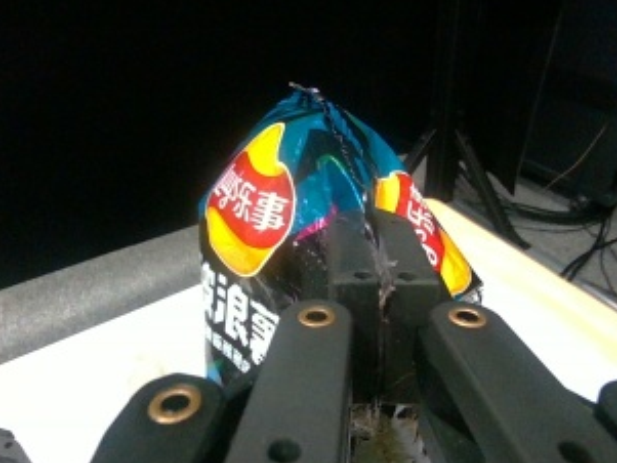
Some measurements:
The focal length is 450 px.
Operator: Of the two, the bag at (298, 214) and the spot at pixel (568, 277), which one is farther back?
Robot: spot at pixel (568, 277)
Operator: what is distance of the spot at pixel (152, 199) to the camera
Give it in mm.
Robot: 1157
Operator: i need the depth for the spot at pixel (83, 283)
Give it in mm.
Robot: 1349
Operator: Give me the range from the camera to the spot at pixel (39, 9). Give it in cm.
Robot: 83
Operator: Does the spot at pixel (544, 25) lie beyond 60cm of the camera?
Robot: yes
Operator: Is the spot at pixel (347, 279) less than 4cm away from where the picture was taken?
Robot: no
